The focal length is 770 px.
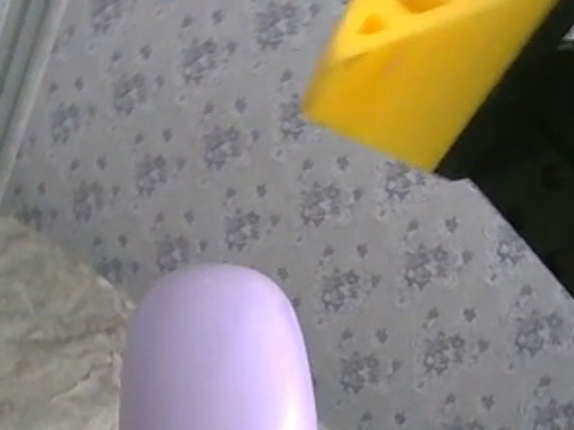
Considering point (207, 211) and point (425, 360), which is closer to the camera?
point (425, 360)

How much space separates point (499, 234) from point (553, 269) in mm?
515

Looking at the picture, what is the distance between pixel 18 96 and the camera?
0.827 m

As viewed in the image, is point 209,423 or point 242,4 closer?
point 209,423

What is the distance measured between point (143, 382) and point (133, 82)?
29.66 inches

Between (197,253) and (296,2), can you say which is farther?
(197,253)

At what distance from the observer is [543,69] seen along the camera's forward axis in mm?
194

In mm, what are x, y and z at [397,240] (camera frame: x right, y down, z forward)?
(103, 25, 734)

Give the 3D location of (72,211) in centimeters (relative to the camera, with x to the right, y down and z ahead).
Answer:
(-24.2, -0.4, 84.8)

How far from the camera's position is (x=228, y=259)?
2.607 ft

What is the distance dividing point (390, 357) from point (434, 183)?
0.176 m

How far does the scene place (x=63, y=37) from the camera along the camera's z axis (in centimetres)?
81.0

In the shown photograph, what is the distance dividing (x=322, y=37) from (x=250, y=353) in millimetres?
674

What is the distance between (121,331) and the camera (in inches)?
27.25

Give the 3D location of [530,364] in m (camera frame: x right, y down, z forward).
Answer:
(0.222, 0.138, 0.713)

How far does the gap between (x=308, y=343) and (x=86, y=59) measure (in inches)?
14.90

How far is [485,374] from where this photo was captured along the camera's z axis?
72.9 centimetres

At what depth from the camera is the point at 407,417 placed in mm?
760

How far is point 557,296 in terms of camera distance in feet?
2.282

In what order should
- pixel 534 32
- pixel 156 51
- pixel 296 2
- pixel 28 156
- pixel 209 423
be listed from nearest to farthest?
pixel 209 423 → pixel 534 32 → pixel 296 2 → pixel 156 51 → pixel 28 156

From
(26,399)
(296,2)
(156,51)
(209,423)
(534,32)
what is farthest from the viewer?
(156,51)

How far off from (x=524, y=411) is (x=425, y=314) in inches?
5.02

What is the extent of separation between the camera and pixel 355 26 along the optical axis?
15.1 centimetres
